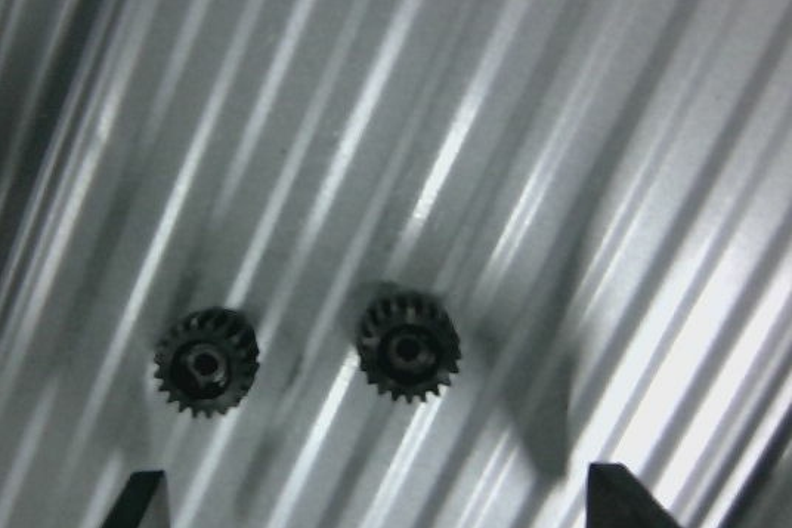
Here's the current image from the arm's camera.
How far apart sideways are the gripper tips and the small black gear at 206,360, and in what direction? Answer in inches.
1.4 in to the left

